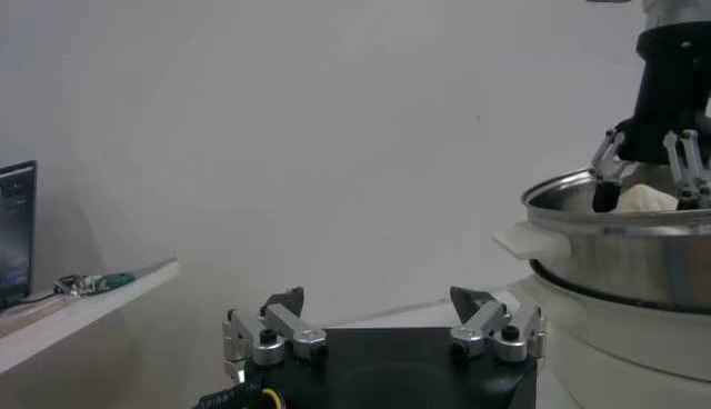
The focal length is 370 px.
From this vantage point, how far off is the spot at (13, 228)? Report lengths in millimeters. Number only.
639
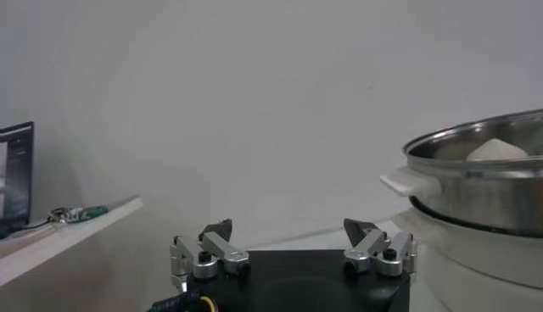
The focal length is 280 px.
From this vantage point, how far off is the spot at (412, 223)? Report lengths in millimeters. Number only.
359
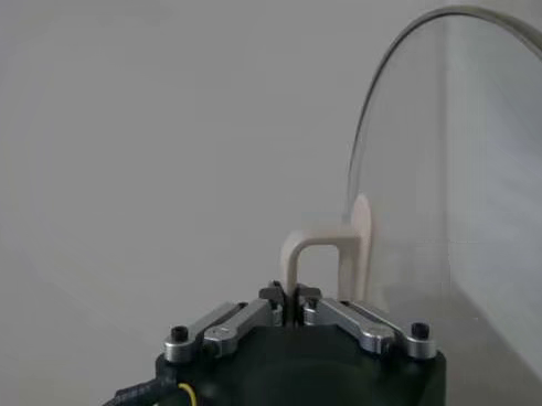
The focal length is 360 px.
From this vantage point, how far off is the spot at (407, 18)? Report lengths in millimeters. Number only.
474
